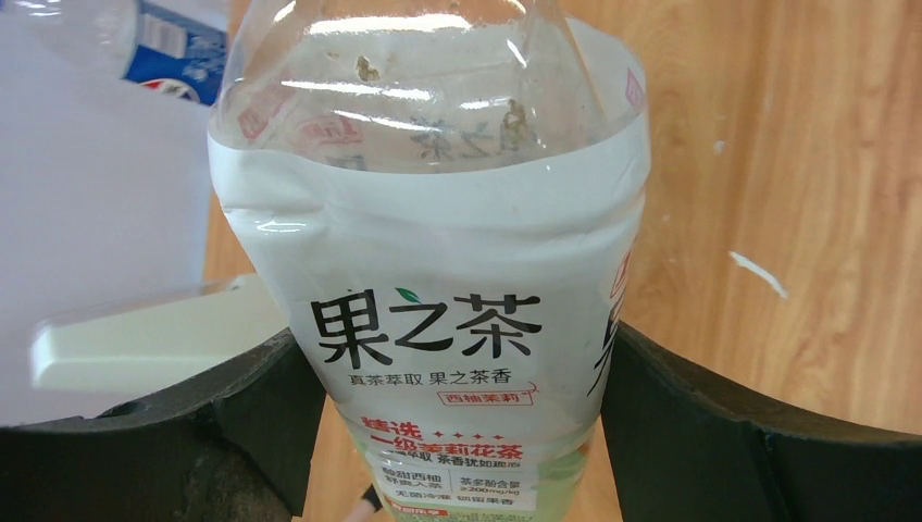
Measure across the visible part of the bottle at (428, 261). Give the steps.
Real span ≈ 6.9 cm
Edge pixels: (252, 261), (627, 261)
Apparent span = 627 - 252 = 375 px
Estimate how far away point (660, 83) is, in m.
0.274
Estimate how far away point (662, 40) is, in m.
0.274
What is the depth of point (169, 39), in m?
0.403
